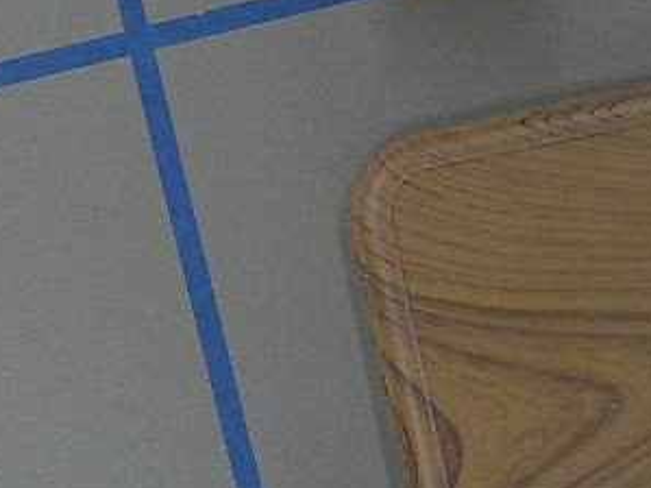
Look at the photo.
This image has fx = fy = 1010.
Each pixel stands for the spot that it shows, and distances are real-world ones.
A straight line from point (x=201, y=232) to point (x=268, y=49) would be 7.9 cm long.
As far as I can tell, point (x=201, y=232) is 40.5 cm from the camera.
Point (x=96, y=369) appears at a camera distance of 40.5 cm.
